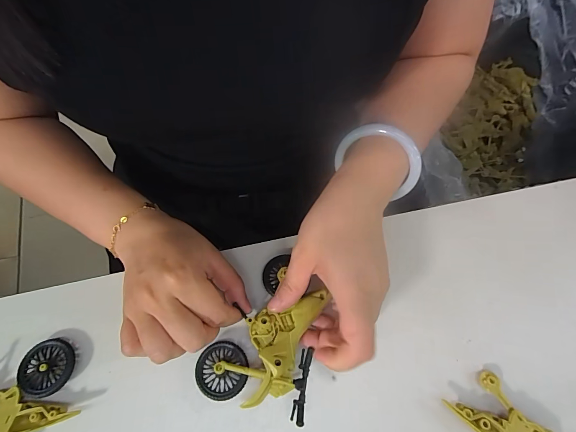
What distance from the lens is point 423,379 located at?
0.782 feet

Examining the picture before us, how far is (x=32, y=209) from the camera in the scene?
3.599 feet

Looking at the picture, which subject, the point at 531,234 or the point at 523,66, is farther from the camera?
the point at 523,66

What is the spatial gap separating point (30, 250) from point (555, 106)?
149.7 centimetres

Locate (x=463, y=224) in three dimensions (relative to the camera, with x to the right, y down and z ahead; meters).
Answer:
(0.157, 0.008, 0.298)

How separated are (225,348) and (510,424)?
0.20 meters

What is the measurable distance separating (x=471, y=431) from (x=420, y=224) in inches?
6.20

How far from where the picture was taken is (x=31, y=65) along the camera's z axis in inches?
6.02

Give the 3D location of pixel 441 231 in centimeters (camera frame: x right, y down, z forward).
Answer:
(13.5, 1.4, 29.1)

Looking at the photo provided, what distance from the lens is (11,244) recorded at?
1006 mm

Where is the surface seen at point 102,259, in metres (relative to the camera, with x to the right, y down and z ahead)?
(-0.702, 0.165, 1.138)

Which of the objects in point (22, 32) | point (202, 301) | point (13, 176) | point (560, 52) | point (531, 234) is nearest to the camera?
point (22, 32)

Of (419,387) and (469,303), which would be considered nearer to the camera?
(419,387)

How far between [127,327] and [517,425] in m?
0.28

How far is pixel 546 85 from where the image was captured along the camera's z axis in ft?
2.15

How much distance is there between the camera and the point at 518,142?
2.409ft

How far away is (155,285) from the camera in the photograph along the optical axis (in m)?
0.19

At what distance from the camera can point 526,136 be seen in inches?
28.52

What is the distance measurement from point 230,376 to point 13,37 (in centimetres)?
23.2

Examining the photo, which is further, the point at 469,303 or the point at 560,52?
the point at 560,52

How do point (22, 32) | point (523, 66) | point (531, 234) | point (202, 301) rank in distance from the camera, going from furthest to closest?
point (523, 66)
point (531, 234)
point (202, 301)
point (22, 32)

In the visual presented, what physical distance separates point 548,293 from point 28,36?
0.40 m

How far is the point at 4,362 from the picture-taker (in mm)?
220
